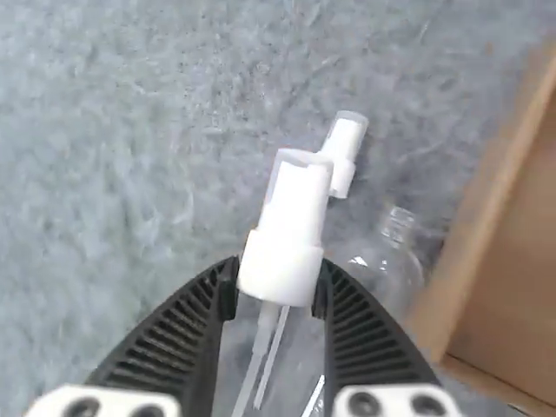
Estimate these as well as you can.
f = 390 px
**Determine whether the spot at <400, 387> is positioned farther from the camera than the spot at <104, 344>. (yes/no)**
No.

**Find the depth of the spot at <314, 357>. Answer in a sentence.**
The spot at <314, 357> sits about 20.4 cm away.

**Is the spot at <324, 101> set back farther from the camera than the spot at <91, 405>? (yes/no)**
Yes.

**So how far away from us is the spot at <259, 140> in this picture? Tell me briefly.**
Approximately 23.1 cm.

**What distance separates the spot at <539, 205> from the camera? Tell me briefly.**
Maybe 20.3 cm.

